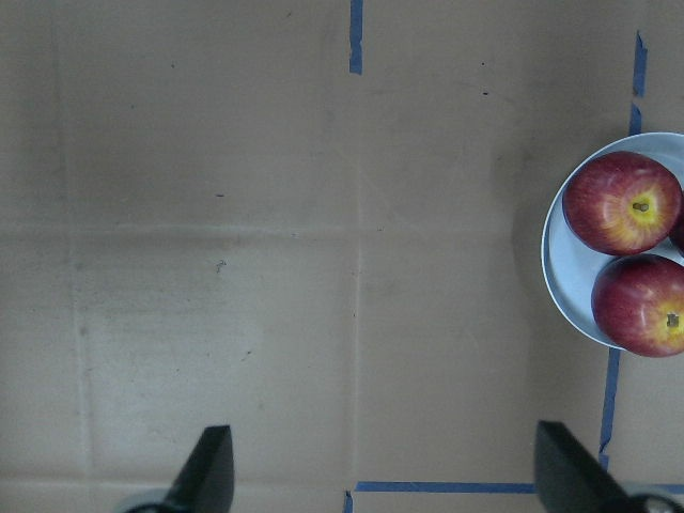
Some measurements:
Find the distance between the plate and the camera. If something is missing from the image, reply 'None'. ~42.4 cm
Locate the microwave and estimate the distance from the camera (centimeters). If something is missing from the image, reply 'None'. None
